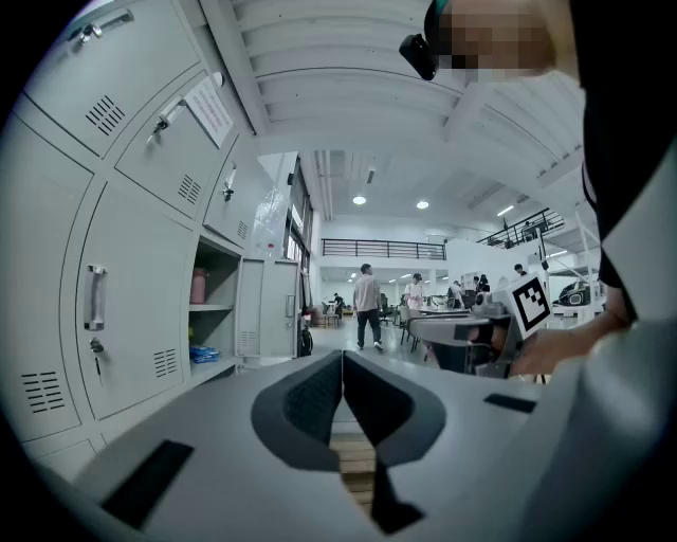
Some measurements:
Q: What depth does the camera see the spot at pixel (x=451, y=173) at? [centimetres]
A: ~391.5 centimetres
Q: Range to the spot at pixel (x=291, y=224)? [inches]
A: ~140.2 inches
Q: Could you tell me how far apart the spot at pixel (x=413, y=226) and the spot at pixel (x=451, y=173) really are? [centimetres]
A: ~287.9 centimetres
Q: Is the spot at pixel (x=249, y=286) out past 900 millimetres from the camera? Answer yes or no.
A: no
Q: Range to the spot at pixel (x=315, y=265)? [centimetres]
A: ~593.7 centimetres
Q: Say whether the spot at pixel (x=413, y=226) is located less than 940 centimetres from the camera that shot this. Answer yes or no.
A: yes
